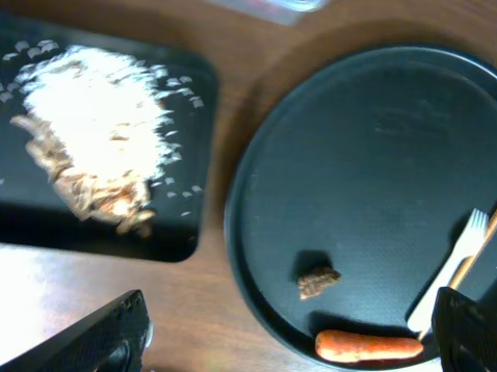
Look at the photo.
1. If this photo were printed on thin paper and viewed from the back against a light, which side would the black tray located at x=18, y=213 be on, right or left?
right
2. Bucketing x into two bins where bin 0 is the right half, which does the black tray located at x=18, y=213 fall in, column 0 or column 1?
column 1
